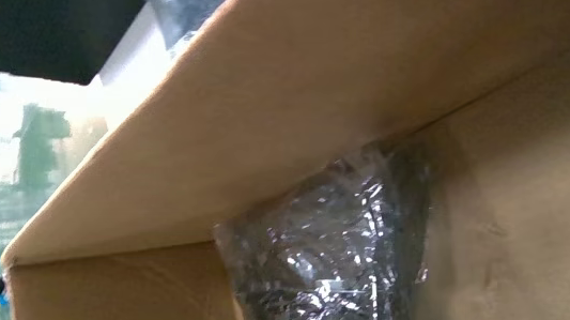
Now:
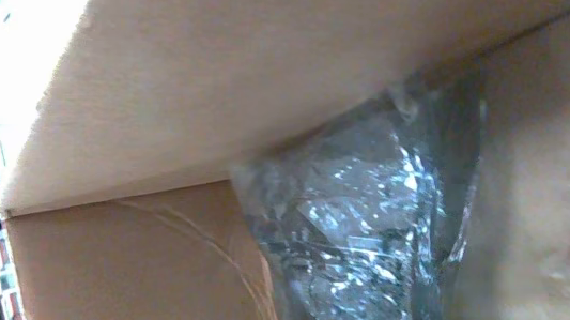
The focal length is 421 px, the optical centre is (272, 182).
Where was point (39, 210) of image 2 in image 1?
[39, 260]
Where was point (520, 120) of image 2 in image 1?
[440, 181]
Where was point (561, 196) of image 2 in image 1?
[474, 236]
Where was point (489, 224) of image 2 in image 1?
[425, 263]
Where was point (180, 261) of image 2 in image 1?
[161, 313]
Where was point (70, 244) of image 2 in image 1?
[64, 293]
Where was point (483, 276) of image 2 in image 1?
[425, 308]
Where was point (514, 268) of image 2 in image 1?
[447, 298]
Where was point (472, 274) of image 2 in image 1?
[416, 308]
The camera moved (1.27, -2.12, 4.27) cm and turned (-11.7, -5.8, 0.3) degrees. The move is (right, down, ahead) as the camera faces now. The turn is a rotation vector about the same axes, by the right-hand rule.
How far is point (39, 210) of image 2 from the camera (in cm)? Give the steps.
Same point in image 1: (39, 260)
Lens distortion: small
Corrected for the turn = (39, 260) rotated by (11.7, 5.8, -0.3) degrees = (95, 172)
Parallax in x = 95 - 39 = 56 px
Pixels from centre = 95 - 272 = -177 px
Depth = (focal length * move right - pixels from centre * move ahead) / parallax = (421 * 1.27 - (-177) * 4.27) / 56 = (534.67 - (-755.79)) / 56 = 1290.46 / 56 = 23.0 cm
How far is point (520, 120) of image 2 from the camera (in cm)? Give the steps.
Same point in image 1: (440, 181)
Lens distortion: small
Corrected for the turn = (440, 181) rotated by (11.7, 5.8, -0.3) degrees = (496, 90)
Parallax in y = 90 - 120 = -30 px
Pixels from centre = 90 - 182 = -92 px
Depth = (focal length * move down - pixels from centre * move ahead) / parallax = (421 * (-2.12) - (-92) * 4.27) / (-30) = (-892.52 - (-392.84)) / (-30) = -499.68 / (-30) = 16.7 cm
